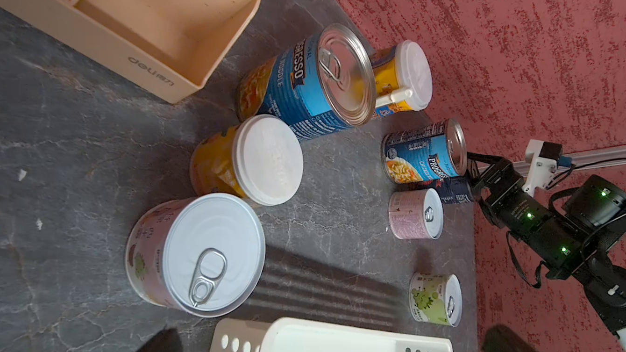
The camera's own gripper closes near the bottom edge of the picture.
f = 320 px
Query: Give me the fingertip distance to the small pink can at 415,208. In mm, please. Use a full sentence.
Result: The gap between the jaw tips and the small pink can at 415,208 is about 416 millimeters.
Query: Can you tell me the distance from the gripper's fingers to the blue-labelled can at 424,153 in mm? Use a full sentence.
Result: From the end effector fingertips to the blue-labelled can at 424,153 it is 415 millimeters.
